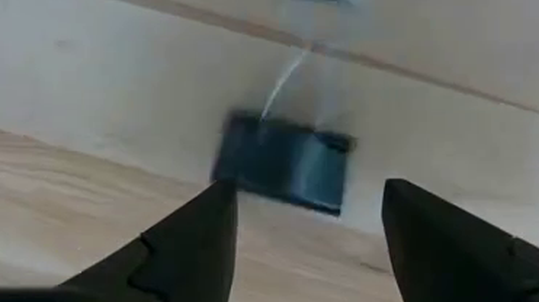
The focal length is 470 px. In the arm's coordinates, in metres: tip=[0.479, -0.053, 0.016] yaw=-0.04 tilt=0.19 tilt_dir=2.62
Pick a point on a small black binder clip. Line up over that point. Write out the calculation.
Small black binder clip: pixel (282, 163)
Spot straight below the gripper: (317, 187)
Offset right in the picture ≈ -0.009 m
Offset up in the picture ≈ 0.006 m
Picture right, in the arm's axes = (cos(yaw), sin(yaw)) = (cos(-0.04), sin(-0.04)) = (0.999, -0.040)
Picture up, in the arm's axes = (-sin(yaw), cos(yaw)) = (0.040, 0.999)
Move = offset right × picture right + offset up × picture up = -0.009 × (0.999, -0.040) + 0.006 × (0.040, 0.999) = (-0.009, 0.006) m
New position = tip + move = (0.479, -0.053) + (-0.009, 0.006) = (0.470, -0.047) m
Length of the move = √((-0.009)² + 0.006²) = 0.011 m
Lined up before moving (within 0.02 m)? 0.011 < 0.02, so yes
